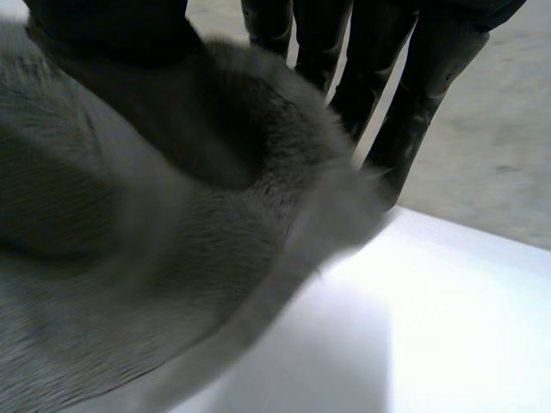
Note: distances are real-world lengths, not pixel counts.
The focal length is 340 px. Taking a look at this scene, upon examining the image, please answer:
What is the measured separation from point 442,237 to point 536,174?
7.79 inches

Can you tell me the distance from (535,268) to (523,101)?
0.831ft

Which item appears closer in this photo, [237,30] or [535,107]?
[535,107]

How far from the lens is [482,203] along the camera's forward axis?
22.09 inches

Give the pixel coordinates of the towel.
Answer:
(155,258)

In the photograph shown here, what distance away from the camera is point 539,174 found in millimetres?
525

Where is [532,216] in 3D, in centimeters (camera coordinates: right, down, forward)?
(41.8, 2.1, 54.0)

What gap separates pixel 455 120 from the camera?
54.8cm

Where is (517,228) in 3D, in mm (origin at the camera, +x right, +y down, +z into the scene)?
(402, 41, 551)

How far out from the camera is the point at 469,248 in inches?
18.58

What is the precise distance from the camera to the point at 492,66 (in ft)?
1.690

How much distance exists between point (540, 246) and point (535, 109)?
21.8cm

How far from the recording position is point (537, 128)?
513 millimetres

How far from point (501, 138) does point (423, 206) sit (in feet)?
0.523

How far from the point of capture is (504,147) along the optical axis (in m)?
0.533

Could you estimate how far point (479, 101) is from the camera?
0.531 meters
